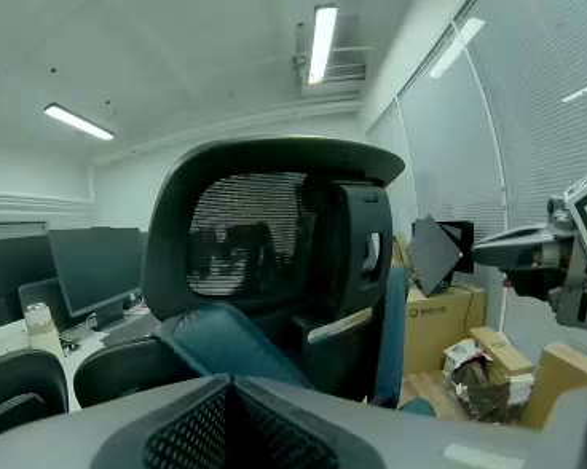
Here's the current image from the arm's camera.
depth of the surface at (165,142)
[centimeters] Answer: 340.6
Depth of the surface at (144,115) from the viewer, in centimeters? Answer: 322.4
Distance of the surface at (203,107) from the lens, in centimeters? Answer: 352.8
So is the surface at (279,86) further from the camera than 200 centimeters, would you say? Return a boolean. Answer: true
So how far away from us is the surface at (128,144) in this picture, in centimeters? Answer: 342.4
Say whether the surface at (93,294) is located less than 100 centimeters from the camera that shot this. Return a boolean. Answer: true
